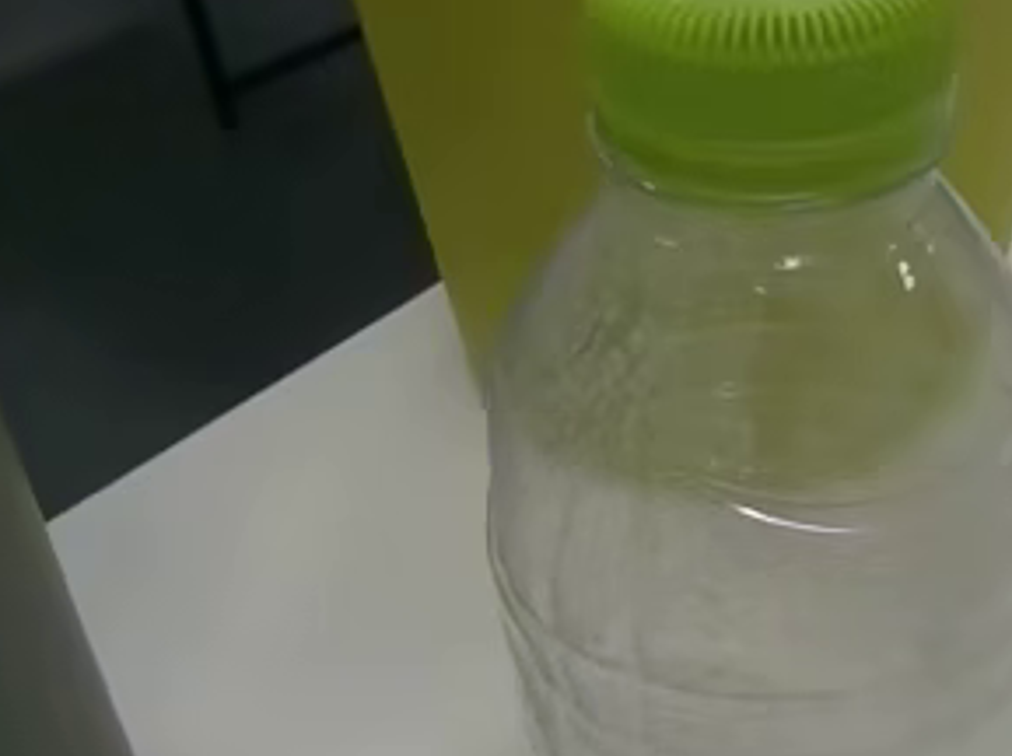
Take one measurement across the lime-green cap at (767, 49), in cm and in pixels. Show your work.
Actual size ≈ 3.0 cm
Endpoints: (590, 49), (954, 49)
Size in pixels = 954 - 590 = 364 px
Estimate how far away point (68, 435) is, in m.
1.532
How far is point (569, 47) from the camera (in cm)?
27.3
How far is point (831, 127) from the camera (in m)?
0.106
